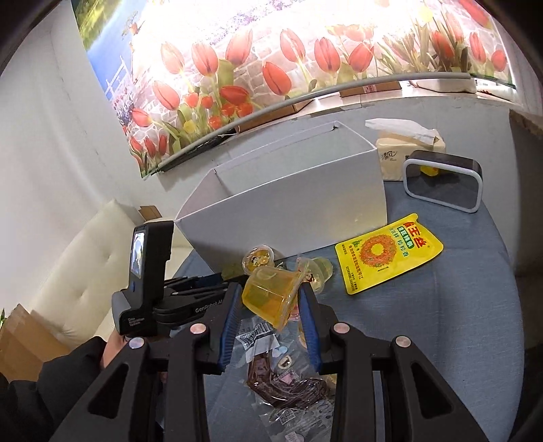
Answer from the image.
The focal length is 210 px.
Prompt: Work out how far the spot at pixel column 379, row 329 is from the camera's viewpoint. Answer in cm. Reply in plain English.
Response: The depth of the spot at pixel column 379, row 329 is 16.9 cm.

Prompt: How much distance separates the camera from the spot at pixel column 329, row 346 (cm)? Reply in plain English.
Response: The camera depth at the spot at pixel column 329, row 346 is 7.0 cm.

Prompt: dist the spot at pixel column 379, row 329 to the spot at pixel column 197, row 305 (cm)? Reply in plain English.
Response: The 3D distance between the spot at pixel column 379, row 329 and the spot at pixel column 197, row 305 comes to 18.0 cm.

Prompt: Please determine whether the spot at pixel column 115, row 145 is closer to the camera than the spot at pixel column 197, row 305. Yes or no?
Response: No

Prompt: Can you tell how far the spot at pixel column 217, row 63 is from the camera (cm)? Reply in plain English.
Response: From the lens, the spot at pixel column 217, row 63 is about 41.7 cm away.

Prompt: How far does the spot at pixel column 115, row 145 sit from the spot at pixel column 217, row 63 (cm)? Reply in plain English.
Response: The Euclidean distance from the spot at pixel column 217, row 63 to the spot at pixel column 115, row 145 measures 84.2 cm.

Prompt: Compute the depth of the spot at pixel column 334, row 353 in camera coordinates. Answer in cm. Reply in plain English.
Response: Seen from the camera, the spot at pixel column 334, row 353 lies at a depth of 6.7 cm.

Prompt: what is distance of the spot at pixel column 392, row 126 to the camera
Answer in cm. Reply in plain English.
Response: The distance between the lens and the spot at pixel column 392, row 126 is 26.6 cm.

